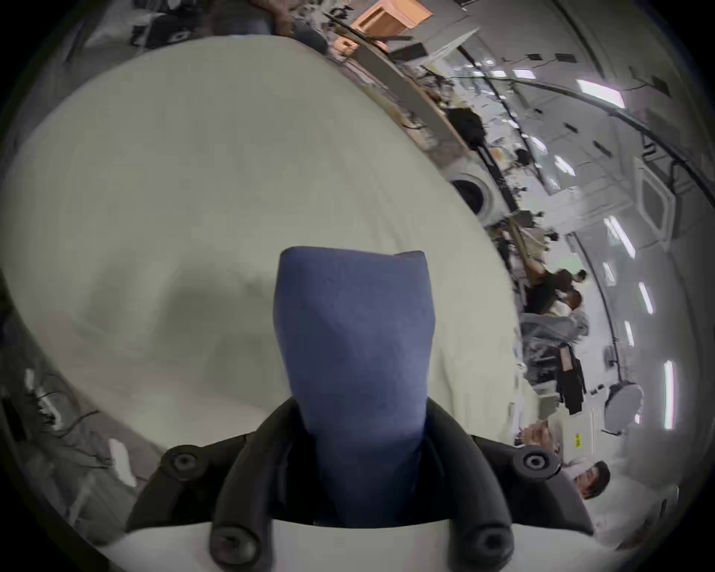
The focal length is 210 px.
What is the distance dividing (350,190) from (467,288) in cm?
39.6

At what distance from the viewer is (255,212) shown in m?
0.197

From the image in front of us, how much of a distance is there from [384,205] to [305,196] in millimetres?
156

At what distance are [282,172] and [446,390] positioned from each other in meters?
0.431

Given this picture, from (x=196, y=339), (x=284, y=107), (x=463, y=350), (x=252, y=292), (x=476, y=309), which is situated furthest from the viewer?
(x=476, y=309)

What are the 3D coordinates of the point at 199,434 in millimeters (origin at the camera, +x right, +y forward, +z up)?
(-125, 108, -116)

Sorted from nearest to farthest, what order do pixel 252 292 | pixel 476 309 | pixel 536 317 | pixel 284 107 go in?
1. pixel 252 292
2. pixel 284 107
3. pixel 476 309
4. pixel 536 317

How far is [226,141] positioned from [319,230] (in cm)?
17.0

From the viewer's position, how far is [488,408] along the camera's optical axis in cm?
45.3

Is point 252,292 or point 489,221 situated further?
point 489,221

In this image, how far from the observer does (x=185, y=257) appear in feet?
0.472

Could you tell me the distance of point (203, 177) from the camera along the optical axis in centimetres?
16.4

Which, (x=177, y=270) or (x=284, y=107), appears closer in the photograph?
(x=177, y=270)

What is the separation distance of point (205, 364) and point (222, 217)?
136 mm

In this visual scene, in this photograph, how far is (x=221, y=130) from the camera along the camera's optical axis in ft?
0.602

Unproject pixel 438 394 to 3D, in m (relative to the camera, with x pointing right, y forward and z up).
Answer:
(0.136, 0.314, -0.183)

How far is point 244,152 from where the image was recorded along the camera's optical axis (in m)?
0.201

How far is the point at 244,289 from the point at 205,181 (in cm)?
12.6

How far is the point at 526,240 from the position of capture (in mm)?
1319

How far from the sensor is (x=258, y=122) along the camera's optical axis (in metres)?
0.224

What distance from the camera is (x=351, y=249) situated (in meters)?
0.276

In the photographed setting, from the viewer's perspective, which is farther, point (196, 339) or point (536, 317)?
point (536, 317)

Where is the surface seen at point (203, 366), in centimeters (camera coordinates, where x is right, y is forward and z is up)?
(-12.4, 13.3, -6.4)
